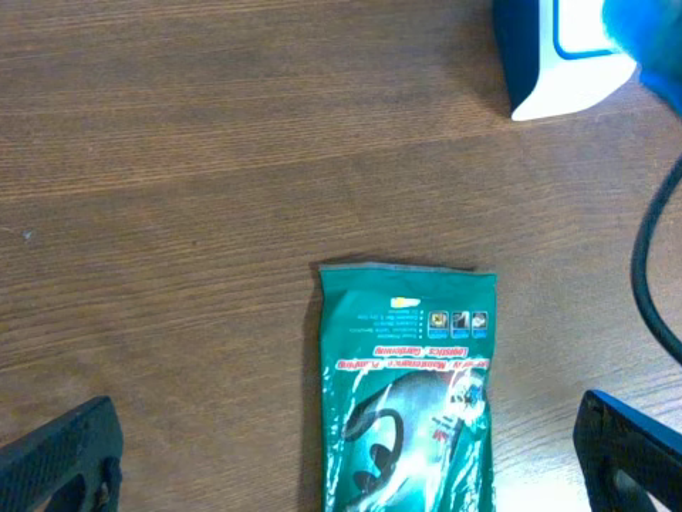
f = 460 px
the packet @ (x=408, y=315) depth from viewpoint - 33.9 centimeters
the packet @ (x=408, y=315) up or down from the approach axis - down
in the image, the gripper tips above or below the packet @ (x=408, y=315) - below
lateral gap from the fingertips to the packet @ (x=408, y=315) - 4.2 centimeters right
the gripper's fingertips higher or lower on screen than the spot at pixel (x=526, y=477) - higher
